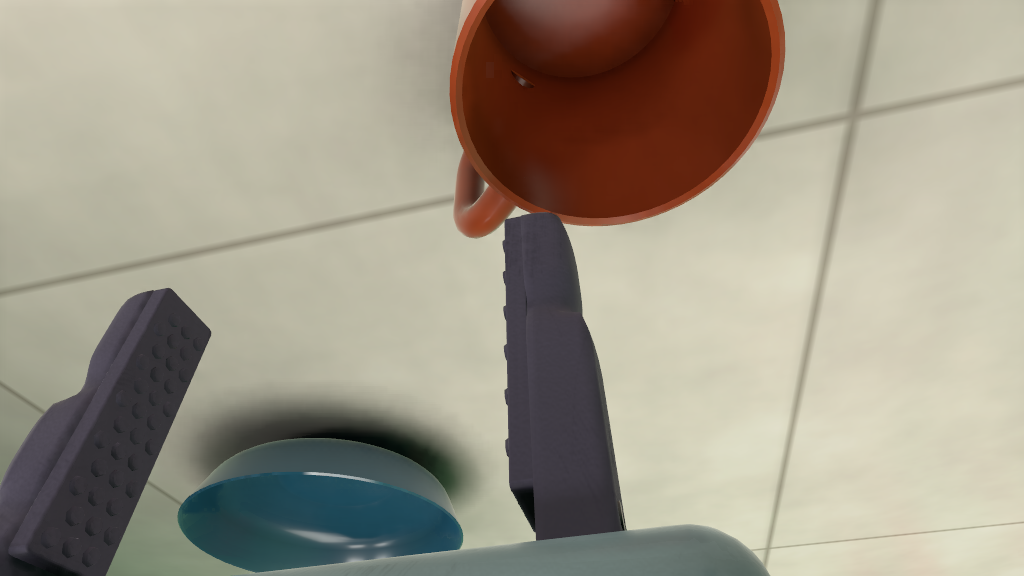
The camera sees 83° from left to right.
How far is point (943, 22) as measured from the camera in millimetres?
220

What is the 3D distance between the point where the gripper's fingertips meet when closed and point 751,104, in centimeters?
7.9

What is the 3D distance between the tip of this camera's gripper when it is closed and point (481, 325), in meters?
0.22

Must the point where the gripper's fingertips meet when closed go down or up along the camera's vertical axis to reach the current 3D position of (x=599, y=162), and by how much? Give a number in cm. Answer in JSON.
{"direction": "up", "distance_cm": 3.2}

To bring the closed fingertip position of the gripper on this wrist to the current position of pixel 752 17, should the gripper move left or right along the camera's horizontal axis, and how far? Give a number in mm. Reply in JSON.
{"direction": "right", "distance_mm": 59}

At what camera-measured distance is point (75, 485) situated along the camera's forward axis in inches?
3.74

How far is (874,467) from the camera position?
1.557 feet

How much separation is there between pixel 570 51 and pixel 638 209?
0.08 m

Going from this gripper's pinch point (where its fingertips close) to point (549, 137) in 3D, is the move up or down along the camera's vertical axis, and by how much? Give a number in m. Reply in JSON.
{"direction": "up", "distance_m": 0.042}

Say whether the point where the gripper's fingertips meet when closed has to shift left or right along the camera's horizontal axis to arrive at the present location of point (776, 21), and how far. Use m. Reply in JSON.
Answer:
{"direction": "right", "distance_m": 0.059}

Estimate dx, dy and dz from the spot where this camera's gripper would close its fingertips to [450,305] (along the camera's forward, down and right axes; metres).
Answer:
(0.209, 0.018, -0.034)

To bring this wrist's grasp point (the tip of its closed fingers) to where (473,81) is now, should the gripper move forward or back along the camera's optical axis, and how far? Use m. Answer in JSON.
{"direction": "forward", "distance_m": 0.048}

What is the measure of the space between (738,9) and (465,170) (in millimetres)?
102

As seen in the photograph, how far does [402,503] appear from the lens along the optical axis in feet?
1.57

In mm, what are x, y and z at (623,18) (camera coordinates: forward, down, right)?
(211, -97, 40)

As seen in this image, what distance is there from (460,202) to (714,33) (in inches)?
3.72

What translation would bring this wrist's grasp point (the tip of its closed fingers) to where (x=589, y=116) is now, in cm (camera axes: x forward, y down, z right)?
(8.8, -5.3, 2.8)

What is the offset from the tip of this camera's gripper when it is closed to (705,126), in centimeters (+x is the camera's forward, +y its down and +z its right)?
(5.1, -3.9, 5.6)

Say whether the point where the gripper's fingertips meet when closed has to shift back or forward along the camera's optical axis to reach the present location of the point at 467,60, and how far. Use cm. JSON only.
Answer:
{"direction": "forward", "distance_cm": 3.8}

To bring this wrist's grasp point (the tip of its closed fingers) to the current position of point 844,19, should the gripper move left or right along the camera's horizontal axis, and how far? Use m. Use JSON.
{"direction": "right", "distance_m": 0.125}
